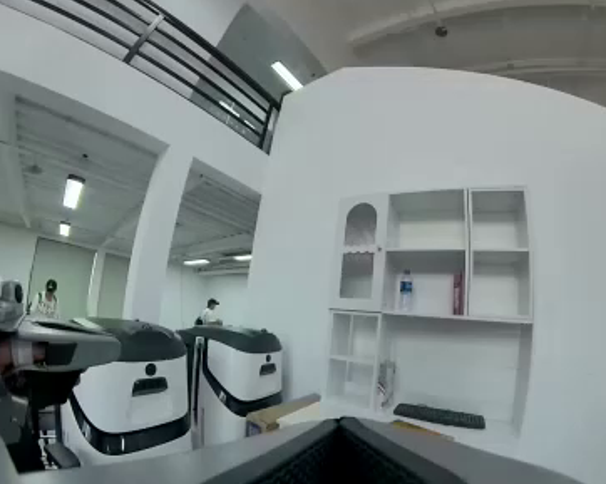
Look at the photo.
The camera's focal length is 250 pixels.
Which has the lower depth value, the desk located at (481, 436) or the dark keyboard located at (441, 417)?
the desk
What is the depth value of the spot at (295, 297)? Roughly is fine. Don't use digits.
one hundred eighty-eight centimetres
what is distance of the spot at (317, 288) to the camera
Roughly is fine. Don't use digits.
one hundred seventy-six centimetres
Which one is closer to the lens, the spot at (236, 282) or the spot at (400, 240), in this image?
the spot at (400, 240)
